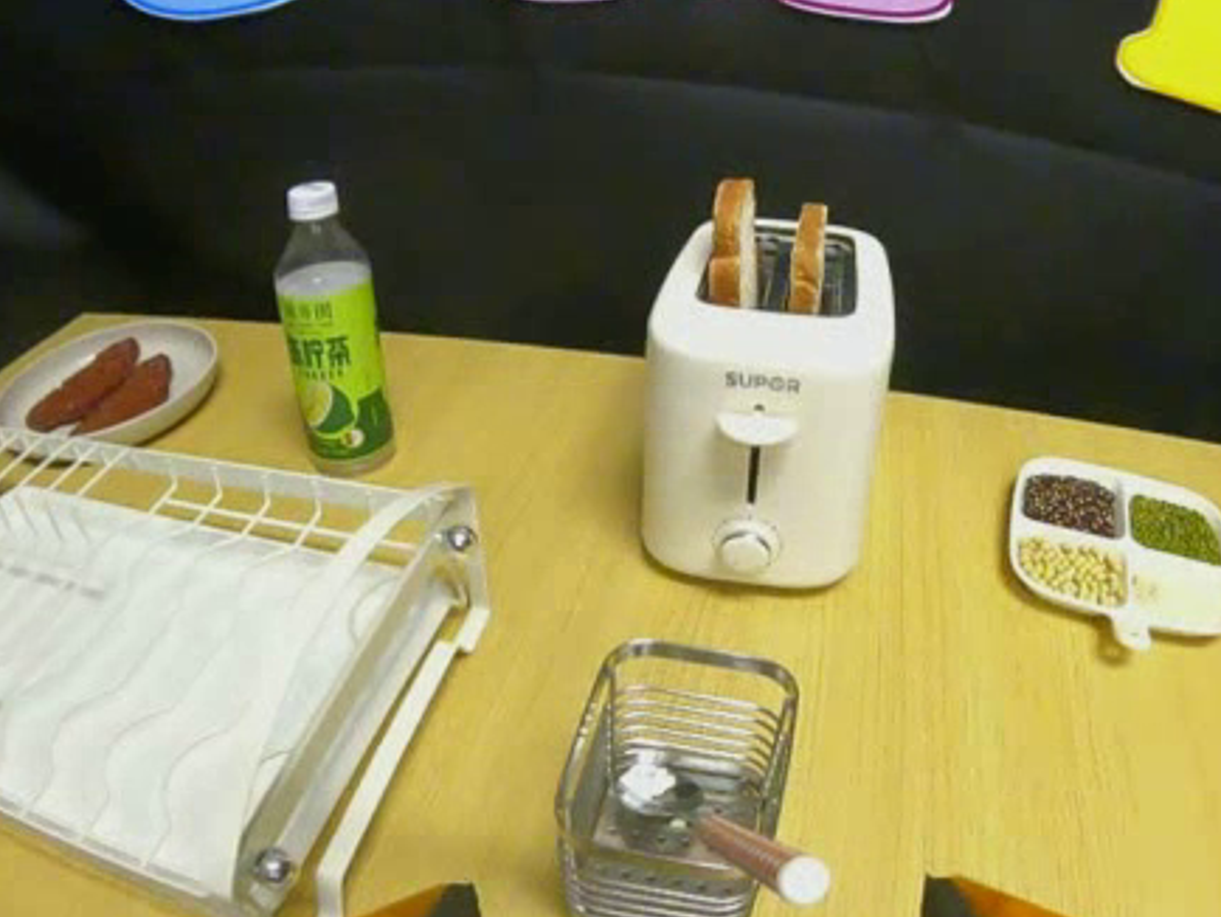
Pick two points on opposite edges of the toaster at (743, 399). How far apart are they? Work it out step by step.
Physical span ≈ 10.8 cm
Endpoints: (649, 389), (881, 415)
Span in the image = √((881 − 649)² + (415 − 389)²) = 233 px
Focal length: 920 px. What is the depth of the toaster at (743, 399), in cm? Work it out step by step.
Depth = focal length × physical span / span in the image = 920 × 10.8 / 233 = 42.6 cm
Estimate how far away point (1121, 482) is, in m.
0.55
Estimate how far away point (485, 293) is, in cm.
75.7
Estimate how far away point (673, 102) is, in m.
0.64
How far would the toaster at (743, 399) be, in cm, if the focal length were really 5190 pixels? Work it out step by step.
Depth = focal length × physical span / span in the image = 5190 × 10.8 / 233 = 240.6 cm
